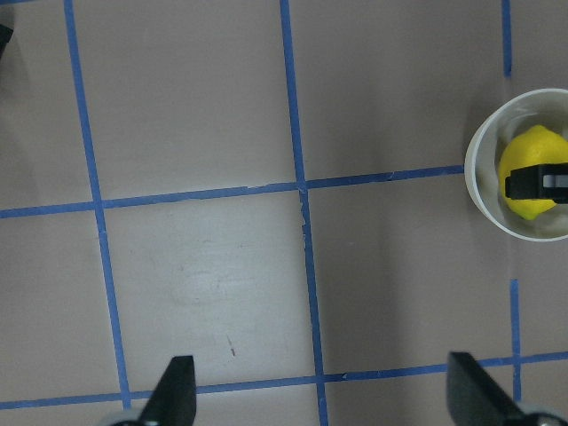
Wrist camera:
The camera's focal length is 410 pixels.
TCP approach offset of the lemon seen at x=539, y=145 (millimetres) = 271
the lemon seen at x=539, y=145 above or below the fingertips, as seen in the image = above
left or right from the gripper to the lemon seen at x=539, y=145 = right
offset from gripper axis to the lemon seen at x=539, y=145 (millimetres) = right 242 and up 97
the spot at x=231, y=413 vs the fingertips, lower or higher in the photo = lower
